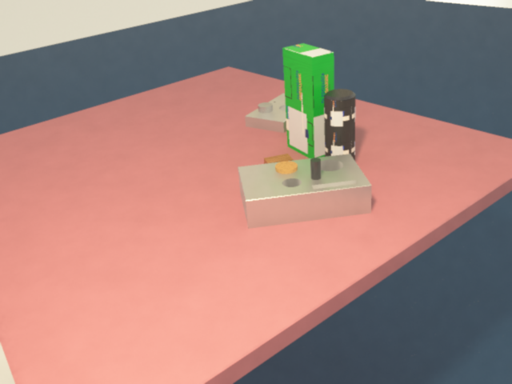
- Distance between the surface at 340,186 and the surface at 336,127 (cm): 15 centimeters
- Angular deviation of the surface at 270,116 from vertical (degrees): 88°
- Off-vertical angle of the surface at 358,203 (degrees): 0°
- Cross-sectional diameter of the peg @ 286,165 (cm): 4 centimeters
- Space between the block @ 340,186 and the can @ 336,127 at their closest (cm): 3 centimeters
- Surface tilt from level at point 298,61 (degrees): 90°
